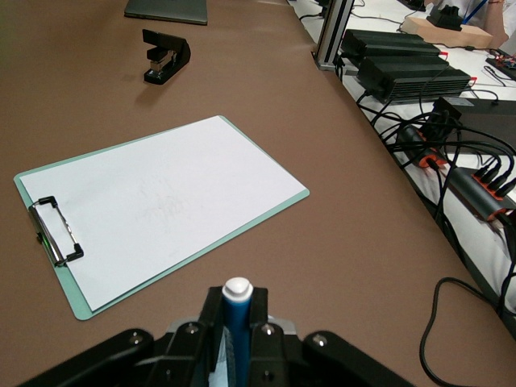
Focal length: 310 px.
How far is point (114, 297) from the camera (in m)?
0.293
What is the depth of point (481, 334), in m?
0.330
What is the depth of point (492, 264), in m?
0.415
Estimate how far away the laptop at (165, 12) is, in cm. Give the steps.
Actual size ≈ 22.0 cm
Endpoints: (124, 12), (206, 12)
Size in pixels = 206 - 124 = 82 px
Depth = focal length × actual size / size in pixels = 310 × 22.0 / 82 = 83.2 cm
